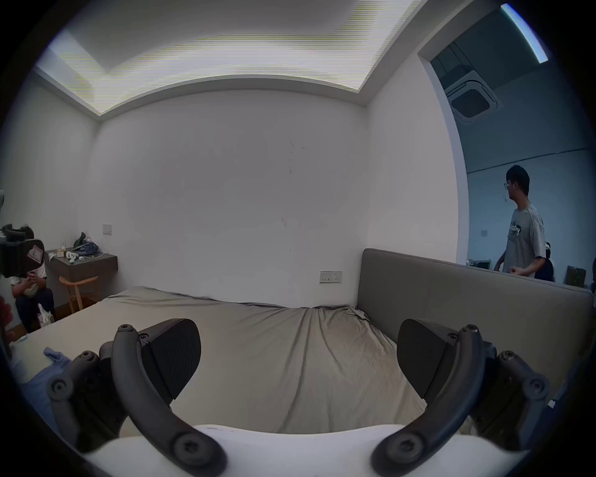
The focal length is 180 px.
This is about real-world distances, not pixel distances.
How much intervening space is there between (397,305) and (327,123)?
1.473 metres

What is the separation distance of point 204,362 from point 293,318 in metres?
0.671

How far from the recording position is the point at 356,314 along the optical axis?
3.931ft

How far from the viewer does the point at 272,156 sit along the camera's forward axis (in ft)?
4.154

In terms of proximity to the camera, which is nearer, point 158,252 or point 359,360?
point 359,360

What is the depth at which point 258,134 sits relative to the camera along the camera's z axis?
1.242 metres

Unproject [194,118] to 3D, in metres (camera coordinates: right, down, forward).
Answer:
(-0.923, -1.076, 1.153)

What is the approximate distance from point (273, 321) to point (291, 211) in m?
0.785

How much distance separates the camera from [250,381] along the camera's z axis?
0.523 metres

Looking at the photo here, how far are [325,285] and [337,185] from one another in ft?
2.613

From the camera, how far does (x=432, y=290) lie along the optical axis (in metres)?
0.601

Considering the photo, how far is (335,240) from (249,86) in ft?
5.206

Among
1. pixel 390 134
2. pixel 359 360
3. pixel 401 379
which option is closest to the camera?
pixel 401 379

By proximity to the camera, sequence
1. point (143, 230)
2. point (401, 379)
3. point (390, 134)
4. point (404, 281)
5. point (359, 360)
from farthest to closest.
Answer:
point (143, 230) → point (390, 134) → point (404, 281) → point (359, 360) → point (401, 379)

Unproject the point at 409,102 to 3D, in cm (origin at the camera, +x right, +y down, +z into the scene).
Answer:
(71.9, -88.0, 76.1)

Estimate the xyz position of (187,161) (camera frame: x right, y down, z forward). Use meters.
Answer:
(-0.902, -0.634, 1.177)

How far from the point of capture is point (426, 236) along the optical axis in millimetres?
757

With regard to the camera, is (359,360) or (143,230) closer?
(359,360)

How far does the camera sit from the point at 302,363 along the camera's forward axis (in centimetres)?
66.6

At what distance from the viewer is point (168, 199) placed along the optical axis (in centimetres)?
117.1

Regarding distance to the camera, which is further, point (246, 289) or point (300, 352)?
point (246, 289)

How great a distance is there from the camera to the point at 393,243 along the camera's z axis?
1.043 meters

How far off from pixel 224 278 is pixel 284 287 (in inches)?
18.56
